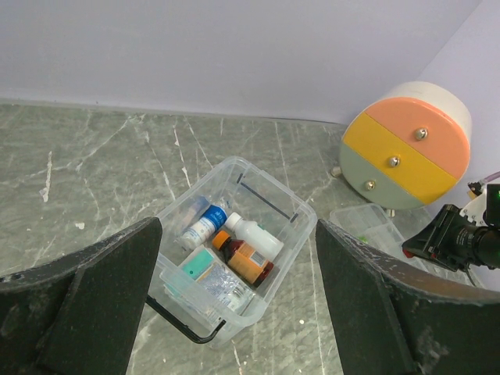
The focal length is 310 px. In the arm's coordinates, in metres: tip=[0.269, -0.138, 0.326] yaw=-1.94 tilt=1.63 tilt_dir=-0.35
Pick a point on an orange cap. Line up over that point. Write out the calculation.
Orange cap: at (217, 241)
Spot straight below the gripper: below the image
Error right in the image ≈ 0.046 m
Error up in the image ≈ 0.180 m
Image right, in the arm's axes = (cos(yaw), sin(yaw)) = (cos(-1.94), sin(-1.94)) = (-0.361, -0.933)
Image up, in the arm's axes = (-sin(yaw), cos(yaw)) = (0.933, -0.361)
Move = error right × image right + error up × image up = 0.046 × (-0.361, -0.933) + 0.180 × (0.933, -0.361) = (0.151, -0.108) m
New position = tip + move = (0.269, -0.138) + (0.151, -0.108) = (0.420, -0.246) m
Distance to move = √(0.151² + (-0.108)²) = 0.186 m
Lined up before the move (within 0.02 m)? 0.186 ≥ 0.02, so no
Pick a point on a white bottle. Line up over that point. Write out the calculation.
White bottle: at (247, 230)
Spot straight below the gripper: below the image
Error right in the image ≈ 0.091 m
Error up in the image ≈ 0.205 m
Image right, in the arm's axes = (cos(yaw), sin(yaw)) = (cos(-1.94), sin(-1.94)) = (-0.361, -0.933)
Image up, in the arm's axes = (-sin(yaw), cos(yaw)) = (0.933, -0.361)
Move = error right × image right + error up × image up = 0.091 × (-0.361, -0.933) + 0.205 × (0.933, -0.361) = (0.158, -0.159) m
New position = tip + move = (0.269, -0.138) + (0.158, -0.159) = (0.427, -0.297) m
Distance to move = √(0.158² + (-0.159)²) = 0.224 m
Lined up before the move (within 0.02 m)? 0.224 ≥ 0.02, so no
